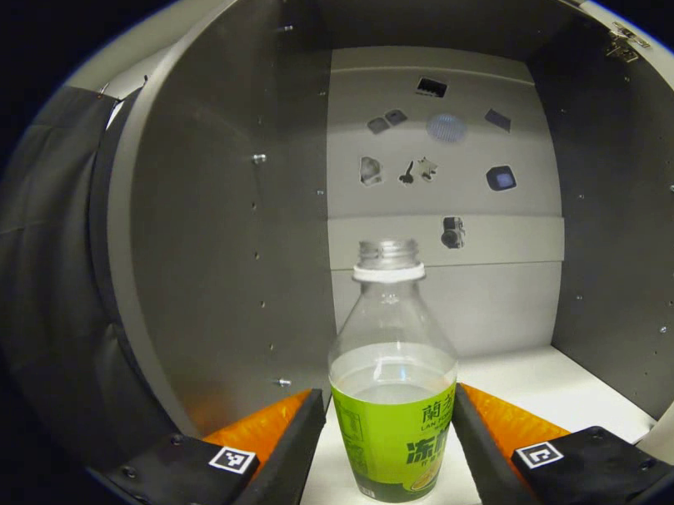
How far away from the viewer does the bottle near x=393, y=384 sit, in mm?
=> Around 96 mm.
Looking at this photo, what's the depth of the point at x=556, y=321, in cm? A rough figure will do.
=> Maybe 31 cm.
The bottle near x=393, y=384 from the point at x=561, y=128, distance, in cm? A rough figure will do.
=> approx 47 cm
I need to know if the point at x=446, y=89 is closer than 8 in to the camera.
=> no
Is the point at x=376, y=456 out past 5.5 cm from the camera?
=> yes
